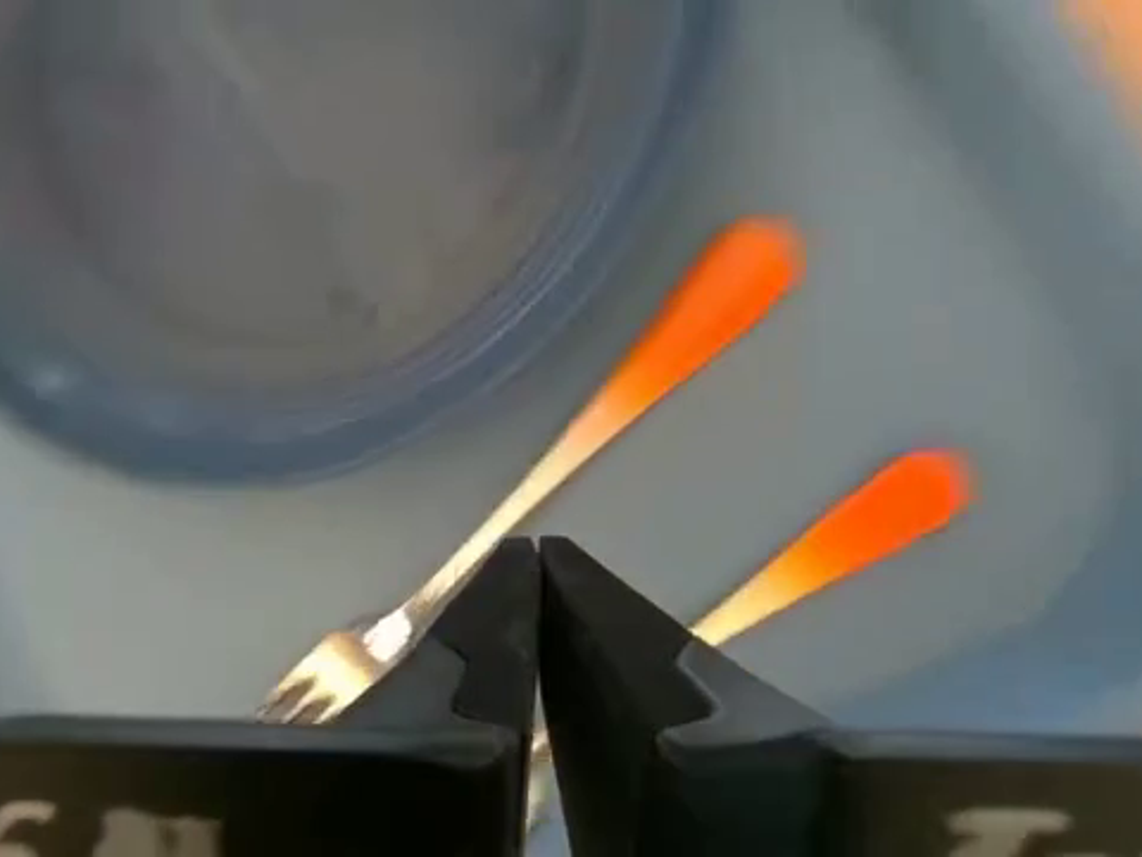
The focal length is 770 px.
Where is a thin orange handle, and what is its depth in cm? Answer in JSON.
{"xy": [912, 498], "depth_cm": 16.5}
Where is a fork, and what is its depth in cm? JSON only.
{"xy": [743, 274], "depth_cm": 17.2}
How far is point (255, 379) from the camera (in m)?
0.206
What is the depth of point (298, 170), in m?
0.205
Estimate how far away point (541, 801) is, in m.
0.181
